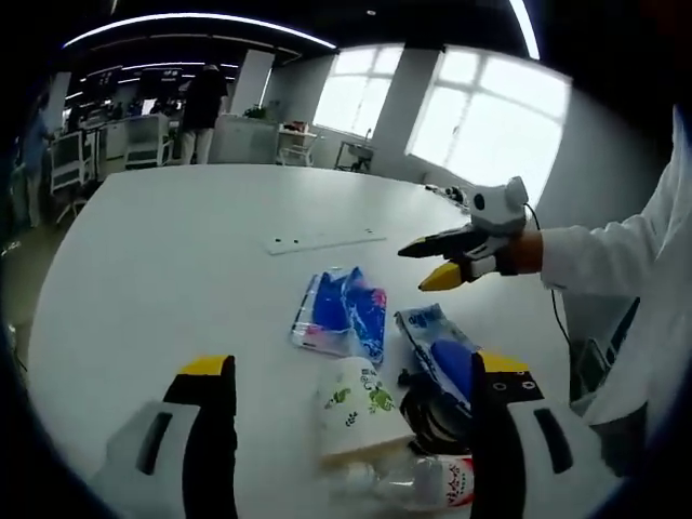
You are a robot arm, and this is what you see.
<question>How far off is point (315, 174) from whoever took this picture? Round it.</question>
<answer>Approx. 88 cm</answer>
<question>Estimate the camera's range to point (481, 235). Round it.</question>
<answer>Approx. 28 cm</answer>
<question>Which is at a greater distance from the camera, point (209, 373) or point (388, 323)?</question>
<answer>Point (388, 323)</answer>
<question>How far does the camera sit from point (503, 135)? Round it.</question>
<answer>Approx. 179 cm</answer>
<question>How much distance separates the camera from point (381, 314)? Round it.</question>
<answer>Approx. 30 cm</answer>
